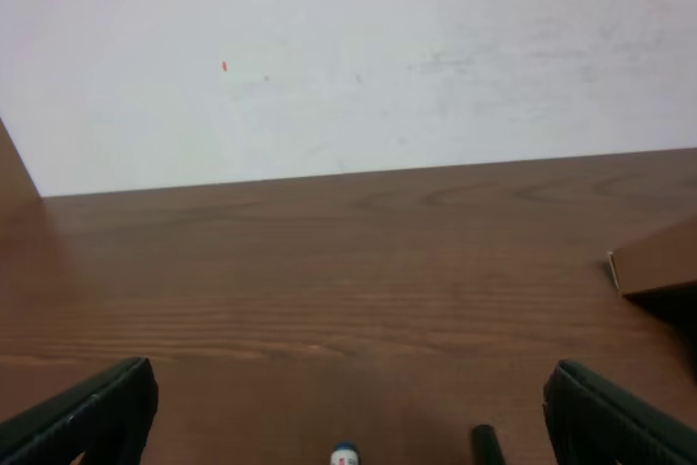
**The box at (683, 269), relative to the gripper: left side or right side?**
right

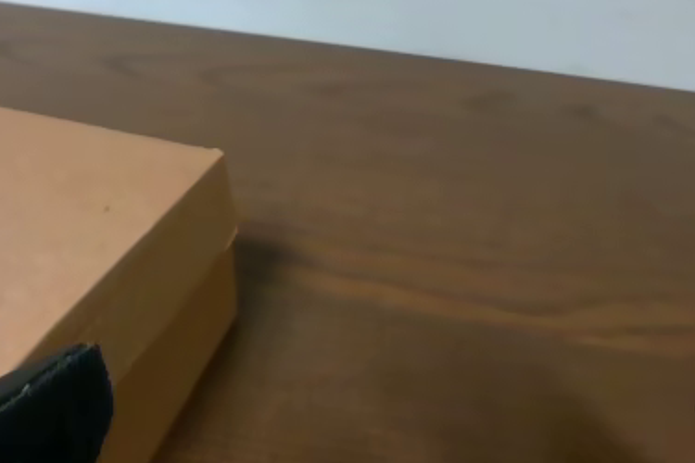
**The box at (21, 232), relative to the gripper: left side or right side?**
left

